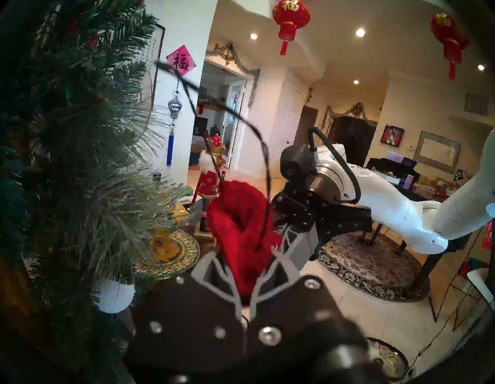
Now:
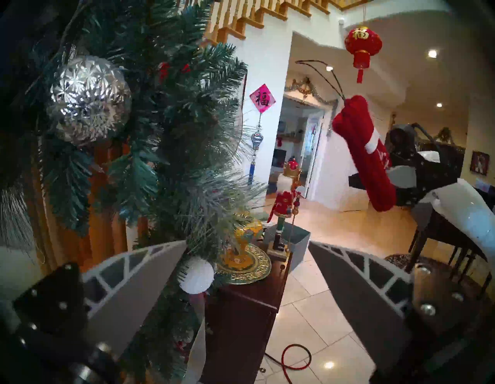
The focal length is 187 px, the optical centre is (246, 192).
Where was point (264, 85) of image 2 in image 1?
[183, 47]
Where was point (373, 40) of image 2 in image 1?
[302, 13]
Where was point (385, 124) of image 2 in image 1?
[302, 97]
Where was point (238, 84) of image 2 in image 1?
[144, 43]
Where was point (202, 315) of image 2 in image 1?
[131, 325]
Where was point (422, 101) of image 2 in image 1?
[340, 77]
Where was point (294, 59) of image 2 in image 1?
[218, 22]
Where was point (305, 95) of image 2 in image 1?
[227, 62]
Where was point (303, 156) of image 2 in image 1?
[225, 126]
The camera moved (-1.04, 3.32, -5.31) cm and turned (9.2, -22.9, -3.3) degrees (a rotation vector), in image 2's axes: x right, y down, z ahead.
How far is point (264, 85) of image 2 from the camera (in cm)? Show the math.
Match in image 1: (183, 47)
Lens distortion: too large to triangulate
Estimated depth ~ 185.4 cm
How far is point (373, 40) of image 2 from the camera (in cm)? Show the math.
Match in image 1: (302, 13)
Lens distortion: too large to triangulate
Estimated depth ~ 149.7 cm
